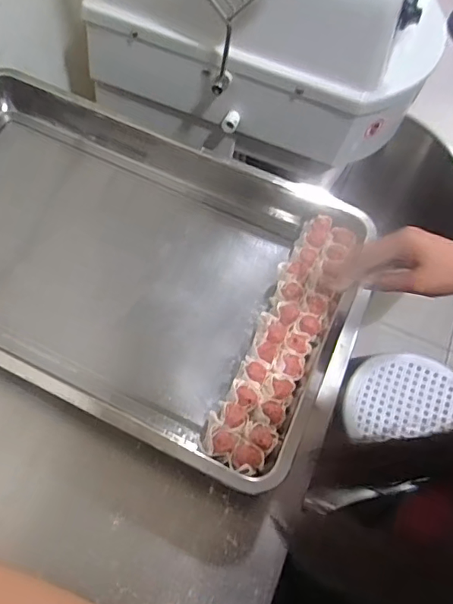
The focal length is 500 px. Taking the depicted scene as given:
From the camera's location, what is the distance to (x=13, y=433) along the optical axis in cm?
50.7

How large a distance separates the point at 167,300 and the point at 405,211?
0.723m

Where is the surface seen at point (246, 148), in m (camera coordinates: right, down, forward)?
(0.028, -0.259, 0.886)

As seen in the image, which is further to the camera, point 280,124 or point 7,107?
point 280,124

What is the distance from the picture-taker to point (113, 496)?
0.497 metres

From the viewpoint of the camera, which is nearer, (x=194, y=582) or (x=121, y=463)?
(x=194, y=582)

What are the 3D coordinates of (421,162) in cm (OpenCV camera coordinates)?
(38.9, -28.3, 111.9)

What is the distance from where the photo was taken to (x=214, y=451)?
1.669ft

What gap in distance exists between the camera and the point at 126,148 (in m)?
0.714

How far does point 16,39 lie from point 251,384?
2.069ft

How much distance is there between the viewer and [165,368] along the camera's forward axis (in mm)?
578

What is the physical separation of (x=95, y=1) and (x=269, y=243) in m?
0.462

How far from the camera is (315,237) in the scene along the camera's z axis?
664 mm

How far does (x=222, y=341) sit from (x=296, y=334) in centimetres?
8.7

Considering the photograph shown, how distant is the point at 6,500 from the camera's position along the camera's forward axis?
0.463 meters

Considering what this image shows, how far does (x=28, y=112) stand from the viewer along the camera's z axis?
2.428ft

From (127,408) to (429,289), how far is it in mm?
324

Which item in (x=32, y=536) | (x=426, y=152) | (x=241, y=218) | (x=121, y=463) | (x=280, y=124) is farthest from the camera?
(x=426, y=152)

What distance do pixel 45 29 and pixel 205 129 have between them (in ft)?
0.982

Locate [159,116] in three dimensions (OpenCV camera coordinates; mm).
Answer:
(-122, -321, 889)

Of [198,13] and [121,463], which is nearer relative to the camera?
[121,463]

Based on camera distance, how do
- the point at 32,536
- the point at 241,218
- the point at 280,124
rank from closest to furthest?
the point at 32,536, the point at 241,218, the point at 280,124

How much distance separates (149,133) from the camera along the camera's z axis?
696 mm
